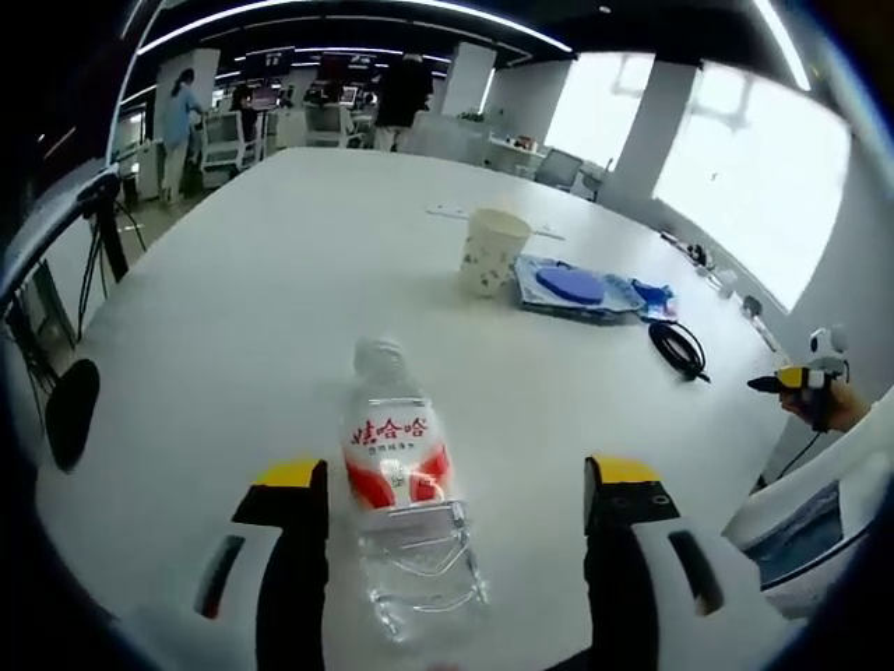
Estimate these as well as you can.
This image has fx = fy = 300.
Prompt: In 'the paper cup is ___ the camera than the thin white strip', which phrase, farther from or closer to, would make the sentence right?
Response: closer to

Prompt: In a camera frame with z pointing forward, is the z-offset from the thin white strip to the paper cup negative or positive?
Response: negative

